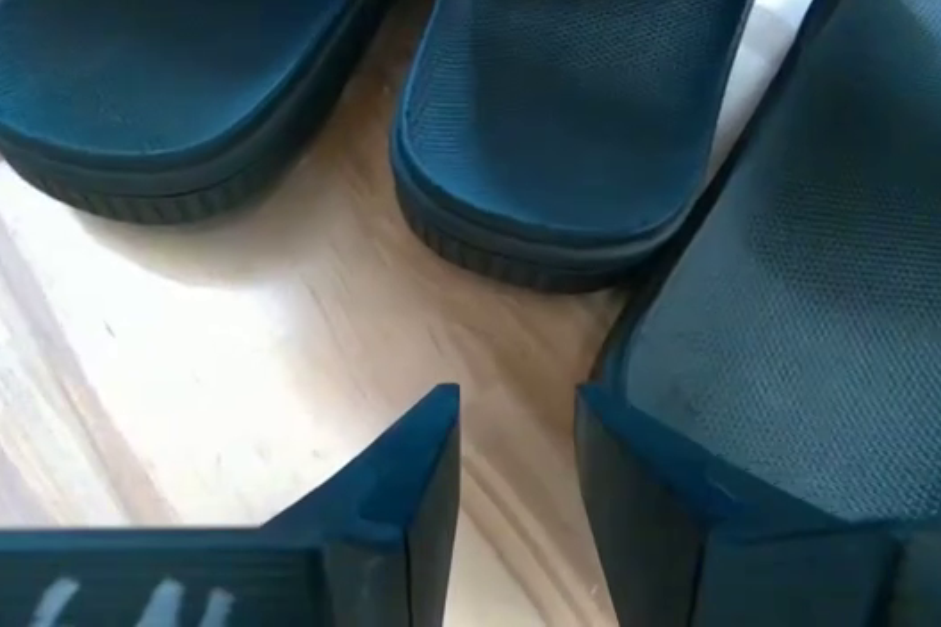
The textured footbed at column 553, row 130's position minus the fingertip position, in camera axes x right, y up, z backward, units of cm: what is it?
(0.9, 6.1, -2.9)

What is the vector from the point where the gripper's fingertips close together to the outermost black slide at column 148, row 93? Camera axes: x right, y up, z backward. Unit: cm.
(-8.7, 6.9, -2.7)

